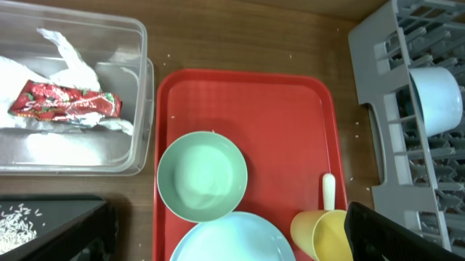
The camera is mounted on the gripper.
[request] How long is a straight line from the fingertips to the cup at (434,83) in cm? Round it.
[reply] 39 cm.
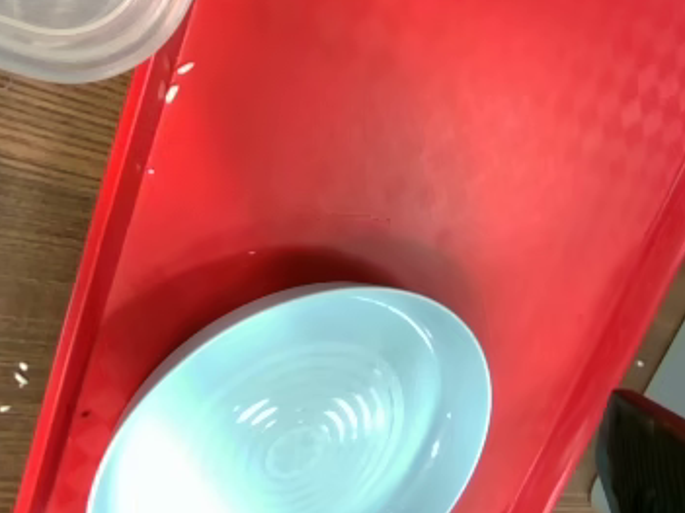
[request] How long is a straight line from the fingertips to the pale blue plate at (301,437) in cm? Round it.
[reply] 20 cm.
